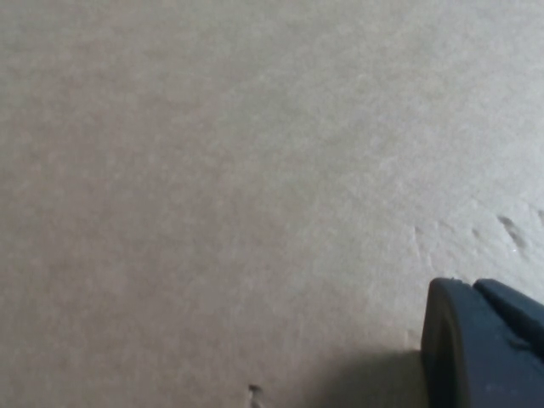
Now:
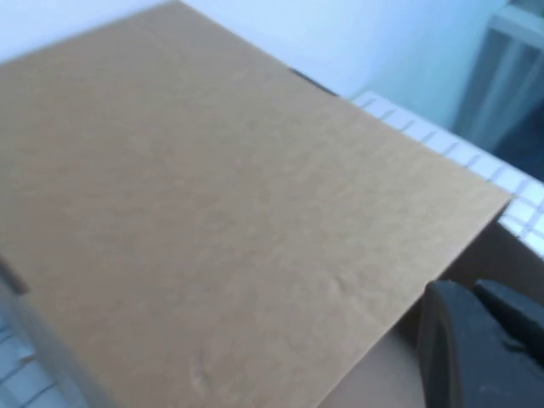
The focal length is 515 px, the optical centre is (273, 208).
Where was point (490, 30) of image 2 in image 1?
out of view
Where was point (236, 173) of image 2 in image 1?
[276, 39]
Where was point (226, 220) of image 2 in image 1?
[273, 113]
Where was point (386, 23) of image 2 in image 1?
out of view
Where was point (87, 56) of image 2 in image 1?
out of view
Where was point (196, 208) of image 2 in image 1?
[216, 91]
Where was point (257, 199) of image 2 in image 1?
[320, 80]
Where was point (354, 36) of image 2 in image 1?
out of view
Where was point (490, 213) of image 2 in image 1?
out of view
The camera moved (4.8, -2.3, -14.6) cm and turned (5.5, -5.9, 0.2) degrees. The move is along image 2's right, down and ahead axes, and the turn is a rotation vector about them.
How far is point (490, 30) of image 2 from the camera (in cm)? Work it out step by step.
Match in image 1: out of view, so can't triangulate
Depth: about 107.8 cm
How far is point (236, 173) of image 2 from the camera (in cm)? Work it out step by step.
Match in image 1: (276, 39)
Lens distortion: small
With the camera's turn undone = (276, 39) rotated by (-5.5, 5.9, -0.2) degrees = (328, 91)
Parallax in x = 328 - 236 = 92 px
Pixels from centre = 328 - 273 = 55 px
Depth = (focal length * move right - pixels from centre * move ahead) / parallax = (515 * 4.8 - 55 * (-14.6)) / 92 = (2472 - (-803)) / 92 = 3275 / 92 = 35.6 cm
